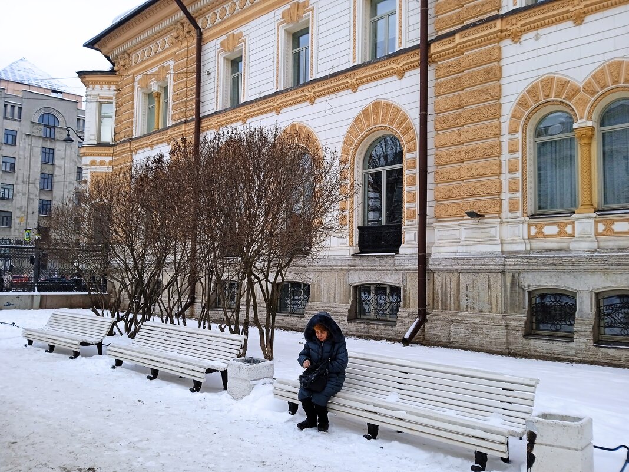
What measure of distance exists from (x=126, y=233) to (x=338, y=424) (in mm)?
9437

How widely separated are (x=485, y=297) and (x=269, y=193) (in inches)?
220

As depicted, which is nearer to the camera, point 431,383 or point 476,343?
point 431,383

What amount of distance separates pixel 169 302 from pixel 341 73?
8.20 m

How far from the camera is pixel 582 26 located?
37.5 feet

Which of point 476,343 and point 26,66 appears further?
point 26,66

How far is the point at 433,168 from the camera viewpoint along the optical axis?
13.8 m

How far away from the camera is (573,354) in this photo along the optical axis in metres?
10.7

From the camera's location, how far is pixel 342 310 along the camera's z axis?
14953 millimetres

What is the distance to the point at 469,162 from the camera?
12.9 metres

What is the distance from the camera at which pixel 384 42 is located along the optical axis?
15641 millimetres

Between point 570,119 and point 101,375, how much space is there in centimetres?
1078

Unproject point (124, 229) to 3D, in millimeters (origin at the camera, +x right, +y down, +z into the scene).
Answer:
(-5067, -173, 14492)

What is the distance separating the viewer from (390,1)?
51.5ft

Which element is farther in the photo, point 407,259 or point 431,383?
point 407,259

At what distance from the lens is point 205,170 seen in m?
10.7

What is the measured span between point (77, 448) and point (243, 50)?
54.2 ft

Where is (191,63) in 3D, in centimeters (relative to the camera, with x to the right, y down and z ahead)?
(-495, -693, 2189)

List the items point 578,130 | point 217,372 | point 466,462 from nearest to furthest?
point 466,462 < point 217,372 < point 578,130

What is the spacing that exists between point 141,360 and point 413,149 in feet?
28.3

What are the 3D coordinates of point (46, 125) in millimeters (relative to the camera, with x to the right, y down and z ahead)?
(-30982, -12816, 62875)

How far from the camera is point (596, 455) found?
5.60 metres

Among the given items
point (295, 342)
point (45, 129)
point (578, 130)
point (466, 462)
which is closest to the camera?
point (466, 462)
